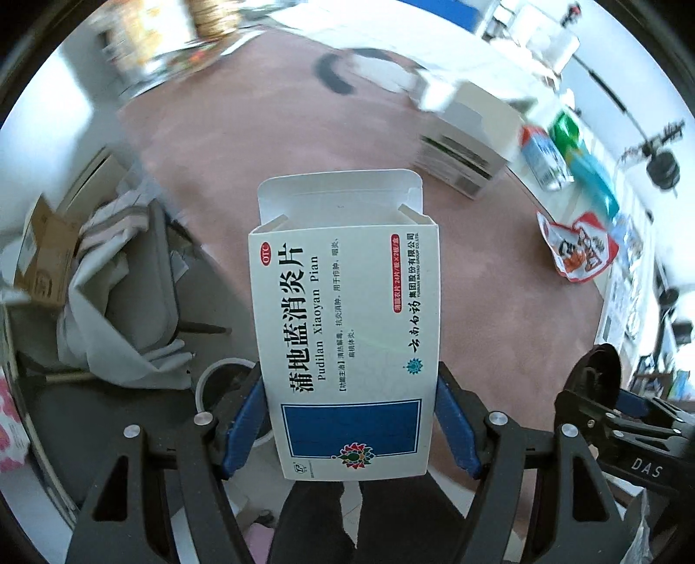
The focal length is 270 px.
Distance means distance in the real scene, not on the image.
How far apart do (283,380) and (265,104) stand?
1.225 ft

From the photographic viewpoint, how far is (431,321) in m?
0.095

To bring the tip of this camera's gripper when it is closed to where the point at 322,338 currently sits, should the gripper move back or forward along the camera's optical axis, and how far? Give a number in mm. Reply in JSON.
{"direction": "back", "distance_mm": 35}

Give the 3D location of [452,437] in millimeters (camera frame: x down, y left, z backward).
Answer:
(54, -39, -81)

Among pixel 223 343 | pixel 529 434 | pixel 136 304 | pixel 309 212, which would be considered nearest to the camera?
pixel 529 434

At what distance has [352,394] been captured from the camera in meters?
0.099

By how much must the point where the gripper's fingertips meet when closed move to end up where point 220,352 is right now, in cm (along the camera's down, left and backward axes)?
(19.5, 46.6, -75.3)

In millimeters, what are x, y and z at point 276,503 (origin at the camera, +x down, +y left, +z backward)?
(841, 277, -768)

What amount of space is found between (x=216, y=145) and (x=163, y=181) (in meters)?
0.085

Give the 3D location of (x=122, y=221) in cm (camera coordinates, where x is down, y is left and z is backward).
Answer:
(-16.0, 51.8, -43.6)

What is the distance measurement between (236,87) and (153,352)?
2.020 ft

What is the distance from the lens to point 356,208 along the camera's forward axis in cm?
13.0

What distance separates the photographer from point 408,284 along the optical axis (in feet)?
0.306

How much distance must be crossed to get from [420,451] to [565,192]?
0.467m

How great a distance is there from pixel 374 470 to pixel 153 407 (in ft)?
2.613

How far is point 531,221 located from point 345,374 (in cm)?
34.2

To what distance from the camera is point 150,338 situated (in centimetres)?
48.0

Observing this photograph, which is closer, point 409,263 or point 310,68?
point 409,263

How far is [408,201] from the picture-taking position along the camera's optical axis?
0.128 metres

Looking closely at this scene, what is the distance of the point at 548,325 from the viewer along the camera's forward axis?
0.862 feet

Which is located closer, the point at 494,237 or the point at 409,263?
the point at 409,263

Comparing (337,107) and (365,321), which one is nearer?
(365,321)

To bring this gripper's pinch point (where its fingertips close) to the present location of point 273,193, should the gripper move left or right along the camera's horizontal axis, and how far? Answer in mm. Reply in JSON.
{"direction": "left", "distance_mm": 38}

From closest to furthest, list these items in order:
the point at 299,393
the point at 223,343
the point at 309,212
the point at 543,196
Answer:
the point at 299,393
the point at 309,212
the point at 543,196
the point at 223,343

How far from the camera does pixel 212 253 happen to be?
255mm

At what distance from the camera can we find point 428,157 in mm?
259

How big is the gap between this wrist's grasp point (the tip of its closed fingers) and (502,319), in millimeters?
215
